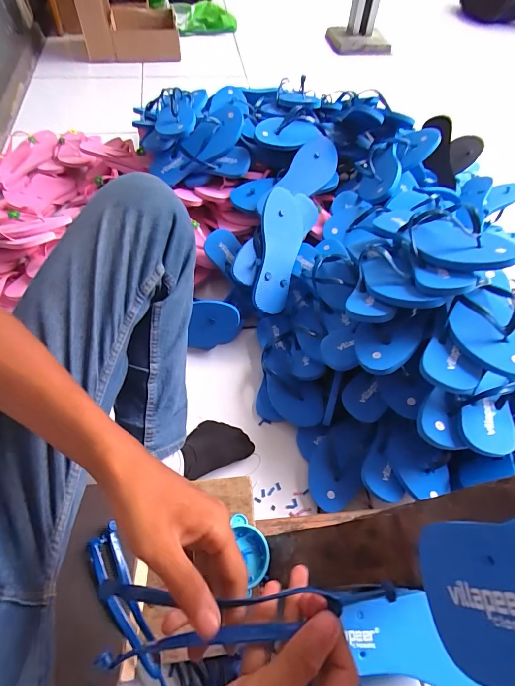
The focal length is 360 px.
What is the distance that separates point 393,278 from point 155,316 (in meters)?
0.349

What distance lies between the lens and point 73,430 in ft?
0.899

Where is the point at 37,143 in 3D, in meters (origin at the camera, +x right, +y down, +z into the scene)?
(-0.593, -0.537, 0.960)

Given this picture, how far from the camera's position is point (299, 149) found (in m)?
0.759

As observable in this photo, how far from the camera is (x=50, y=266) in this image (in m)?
0.359

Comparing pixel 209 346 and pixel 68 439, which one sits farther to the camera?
pixel 209 346

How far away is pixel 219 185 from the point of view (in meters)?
0.798

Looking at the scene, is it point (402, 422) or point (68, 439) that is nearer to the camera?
point (68, 439)

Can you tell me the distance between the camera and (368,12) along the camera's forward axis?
1354 mm

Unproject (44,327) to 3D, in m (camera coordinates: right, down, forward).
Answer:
(-0.211, -0.015, 0.352)

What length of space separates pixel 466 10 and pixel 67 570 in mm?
2237

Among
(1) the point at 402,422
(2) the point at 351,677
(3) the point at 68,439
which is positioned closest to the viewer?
(2) the point at 351,677

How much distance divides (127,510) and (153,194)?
301 mm

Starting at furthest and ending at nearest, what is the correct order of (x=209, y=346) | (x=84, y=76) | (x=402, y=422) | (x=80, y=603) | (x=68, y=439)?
(x=84, y=76) > (x=209, y=346) > (x=402, y=422) > (x=80, y=603) > (x=68, y=439)

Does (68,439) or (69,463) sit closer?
(68,439)

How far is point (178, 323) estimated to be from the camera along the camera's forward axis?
1.513 feet

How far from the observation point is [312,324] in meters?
0.649

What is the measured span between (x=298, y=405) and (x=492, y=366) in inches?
11.94

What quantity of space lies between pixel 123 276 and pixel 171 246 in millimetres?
66

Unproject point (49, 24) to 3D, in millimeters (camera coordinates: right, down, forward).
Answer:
(-812, -1244, 1389)

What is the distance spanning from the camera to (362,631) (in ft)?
1.287

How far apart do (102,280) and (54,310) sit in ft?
0.181

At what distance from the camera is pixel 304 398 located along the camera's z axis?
2.086 feet
